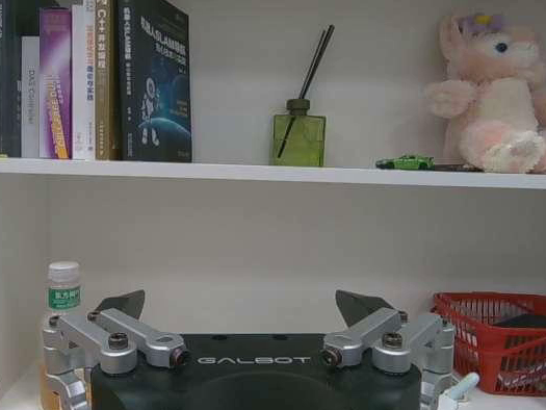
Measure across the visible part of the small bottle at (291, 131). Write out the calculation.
True span: about 8.8 cm
Endpoints: (273, 131), (324, 133)
Span in the image = sqrt((324 - 273)^2 + (133 - 131)^2) = 51 px
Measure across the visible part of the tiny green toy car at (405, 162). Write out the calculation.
True span: about 8.2 cm
Endpoints: (377, 162), (433, 162)
Span in the image = 433 - 377 = 56 px
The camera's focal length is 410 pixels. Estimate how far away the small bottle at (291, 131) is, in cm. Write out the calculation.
Distance = focal length * true span / span in the image = 410 * 8.8 / 51 = 70.7 cm
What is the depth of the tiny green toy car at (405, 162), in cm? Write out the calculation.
Distance = focal length * true span / span in the image = 410 * 8.2 / 56 = 60.0 cm
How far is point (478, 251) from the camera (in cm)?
78.0
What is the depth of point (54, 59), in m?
0.55
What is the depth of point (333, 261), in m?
0.77
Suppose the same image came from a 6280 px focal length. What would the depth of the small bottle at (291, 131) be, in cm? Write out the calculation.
Distance = focal length * true span / span in the image = 6280 * 8.8 / 51 = 1083.6 cm
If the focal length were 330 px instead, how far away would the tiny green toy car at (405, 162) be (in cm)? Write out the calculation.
Distance = focal length * true span / span in the image = 330 * 8.2 / 56 = 48.3 cm
